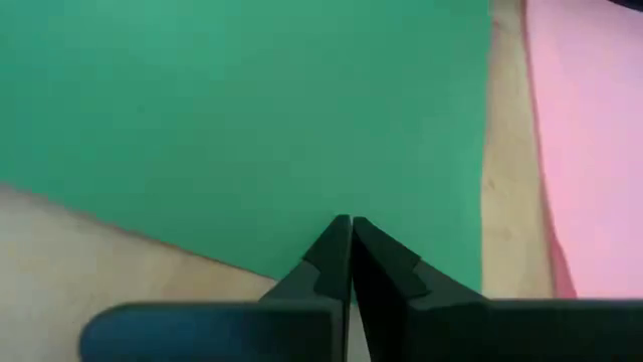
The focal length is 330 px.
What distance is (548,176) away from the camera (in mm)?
137

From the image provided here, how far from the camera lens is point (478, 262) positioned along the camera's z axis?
0.116 metres

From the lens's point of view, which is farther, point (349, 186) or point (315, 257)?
point (349, 186)

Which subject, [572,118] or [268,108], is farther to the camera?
[572,118]

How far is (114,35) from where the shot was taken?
0.121m

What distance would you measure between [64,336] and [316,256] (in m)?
0.071

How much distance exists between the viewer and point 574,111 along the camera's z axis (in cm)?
15.4

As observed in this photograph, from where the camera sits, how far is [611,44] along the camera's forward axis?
179 millimetres

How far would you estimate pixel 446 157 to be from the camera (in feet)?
0.453

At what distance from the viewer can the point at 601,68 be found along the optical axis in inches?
6.65

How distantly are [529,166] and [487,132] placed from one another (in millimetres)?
23

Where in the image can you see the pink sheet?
(593, 131)

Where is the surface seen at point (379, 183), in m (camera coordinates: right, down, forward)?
(0.023, 0.001, 0.128)

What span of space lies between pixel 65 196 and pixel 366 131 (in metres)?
0.107

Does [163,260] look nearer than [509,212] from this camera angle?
Yes

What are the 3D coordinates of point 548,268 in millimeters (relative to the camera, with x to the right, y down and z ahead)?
(82, 31, 117)

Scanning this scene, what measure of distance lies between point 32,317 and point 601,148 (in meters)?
0.216

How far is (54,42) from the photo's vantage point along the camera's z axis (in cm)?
11.5
